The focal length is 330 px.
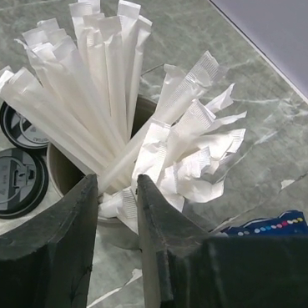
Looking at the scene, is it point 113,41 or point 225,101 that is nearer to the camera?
point 225,101

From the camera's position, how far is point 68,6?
1.671ft

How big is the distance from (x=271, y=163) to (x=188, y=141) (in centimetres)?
25.9

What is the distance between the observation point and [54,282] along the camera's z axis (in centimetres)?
7.1

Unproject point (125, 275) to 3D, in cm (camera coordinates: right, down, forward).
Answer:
(-3.1, 13.1, 35.6)

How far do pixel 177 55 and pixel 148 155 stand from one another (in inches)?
12.91

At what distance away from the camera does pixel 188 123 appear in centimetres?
17.1

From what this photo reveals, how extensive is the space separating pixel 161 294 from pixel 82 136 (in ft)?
0.623

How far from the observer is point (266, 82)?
441mm

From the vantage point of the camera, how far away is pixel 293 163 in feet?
1.306

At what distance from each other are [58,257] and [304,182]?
1.210 feet

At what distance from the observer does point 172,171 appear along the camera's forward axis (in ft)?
0.537

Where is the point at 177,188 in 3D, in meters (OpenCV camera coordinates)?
(0.012, 0.017, 0.165)

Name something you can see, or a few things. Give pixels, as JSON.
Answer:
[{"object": "grey straw holder", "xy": [75, 172]}]

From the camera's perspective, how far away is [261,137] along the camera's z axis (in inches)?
16.21

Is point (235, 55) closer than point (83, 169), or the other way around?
point (83, 169)

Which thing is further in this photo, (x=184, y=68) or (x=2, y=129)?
(x=184, y=68)

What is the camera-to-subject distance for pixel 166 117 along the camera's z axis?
0.186 meters
